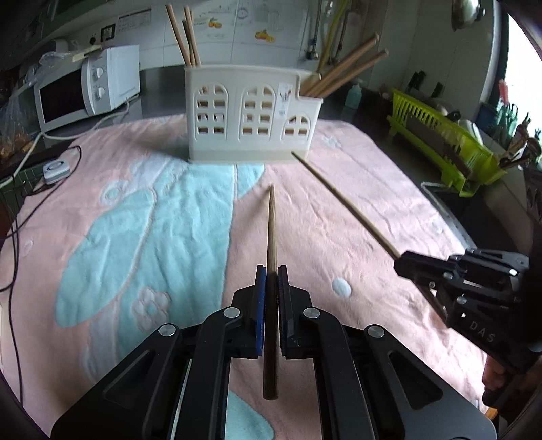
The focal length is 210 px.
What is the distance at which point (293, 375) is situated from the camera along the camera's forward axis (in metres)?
0.123

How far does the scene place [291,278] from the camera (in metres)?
0.182

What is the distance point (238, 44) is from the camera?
70.6 cm

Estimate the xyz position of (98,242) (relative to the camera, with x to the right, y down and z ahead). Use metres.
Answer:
(-0.190, 0.025, 0.167)

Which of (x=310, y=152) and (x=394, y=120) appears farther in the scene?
(x=394, y=120)

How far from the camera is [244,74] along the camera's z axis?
209mm

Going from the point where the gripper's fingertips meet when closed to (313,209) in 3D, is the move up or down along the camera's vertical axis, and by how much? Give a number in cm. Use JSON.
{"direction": "up", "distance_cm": 4.6}

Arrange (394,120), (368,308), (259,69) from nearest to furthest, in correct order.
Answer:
(368,308), (259,69), (394,120)

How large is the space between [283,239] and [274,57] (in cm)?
98.9

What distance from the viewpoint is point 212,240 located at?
0.654ft

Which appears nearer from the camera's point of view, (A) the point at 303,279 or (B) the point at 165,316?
(B) the point at 165,316

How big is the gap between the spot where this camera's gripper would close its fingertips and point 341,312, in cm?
8.4

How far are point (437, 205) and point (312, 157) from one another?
0.306 meters

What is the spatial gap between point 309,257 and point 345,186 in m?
0.150

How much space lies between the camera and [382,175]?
351mm

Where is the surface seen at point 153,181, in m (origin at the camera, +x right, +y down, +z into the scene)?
(-0.163, -0.051, 0.249)

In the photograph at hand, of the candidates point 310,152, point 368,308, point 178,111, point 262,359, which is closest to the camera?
point 262,359

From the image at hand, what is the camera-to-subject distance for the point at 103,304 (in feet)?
0.418

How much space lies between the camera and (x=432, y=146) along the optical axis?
0.478 m

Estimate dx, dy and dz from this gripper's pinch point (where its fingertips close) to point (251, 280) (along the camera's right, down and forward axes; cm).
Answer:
(-1.8, 1.9, 4.6)

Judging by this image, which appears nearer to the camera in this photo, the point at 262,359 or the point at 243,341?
the point at 243,341

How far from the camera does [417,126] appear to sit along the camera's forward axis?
1.676 ft

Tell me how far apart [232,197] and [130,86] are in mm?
812

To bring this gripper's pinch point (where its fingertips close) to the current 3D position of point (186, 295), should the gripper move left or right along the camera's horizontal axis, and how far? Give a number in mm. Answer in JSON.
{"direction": "left", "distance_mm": 72}

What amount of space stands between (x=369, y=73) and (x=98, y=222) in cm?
117.0

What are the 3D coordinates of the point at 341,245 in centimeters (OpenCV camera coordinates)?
(7.5, 2.9, 21.7)

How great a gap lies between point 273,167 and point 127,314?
0.873ft
